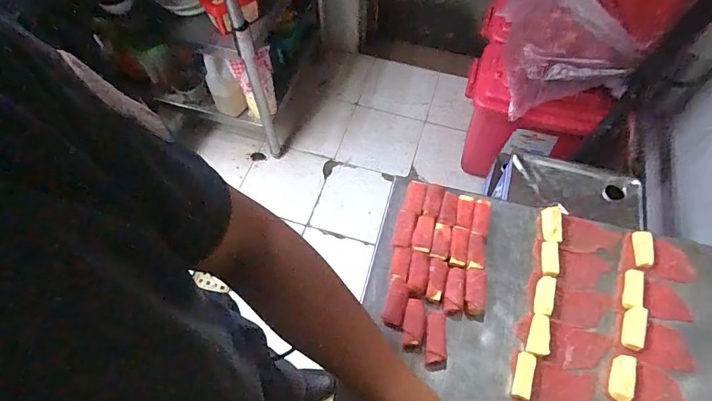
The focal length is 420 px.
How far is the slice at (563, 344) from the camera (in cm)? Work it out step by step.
Edges: (517, 327), (606, 351)
True span ≈ 10.6 cm
Span in pixels = √((606 − 517)² + (351 − 327)²) = 92 px
Depth = focal length × true span ÷ span in pixels = 420 × 10.6 ÷ 92 = 48.4 cm
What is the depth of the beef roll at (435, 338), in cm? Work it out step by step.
Edges: (435, 310), (435, 365)
True span ≈ 6.3 cm
Span in pixels = 365 − 310 = 55 px
Depth = focal length × true span ÷ span in pixels = 420 × 6.3 ÷ 55 = 48.1 cm
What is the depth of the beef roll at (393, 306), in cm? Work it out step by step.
Edges: (401, 279), (389, 326)
True span ≈ 5.7 cm
Span in pixels = √((401 − 389)² + (326 − 279)²) = 49 px
Depth = focal length × true span ÷ span in pixels = 420 × 5.7 ÷ 49 = 48.9 cm
